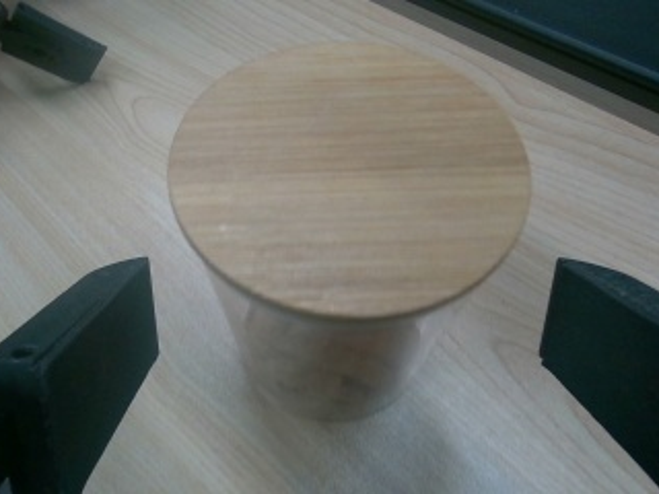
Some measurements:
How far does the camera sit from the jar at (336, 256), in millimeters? It's about 59 millimeters away.
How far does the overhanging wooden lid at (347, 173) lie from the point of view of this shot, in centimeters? Around 6.6 centimeters.
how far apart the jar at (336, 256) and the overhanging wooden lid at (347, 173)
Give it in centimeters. Looks like 1.4 centimeters.
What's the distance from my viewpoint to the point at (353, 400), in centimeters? 9.7 centimeters.
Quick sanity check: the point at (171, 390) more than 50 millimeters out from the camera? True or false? true
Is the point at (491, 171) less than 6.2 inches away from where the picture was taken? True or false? true
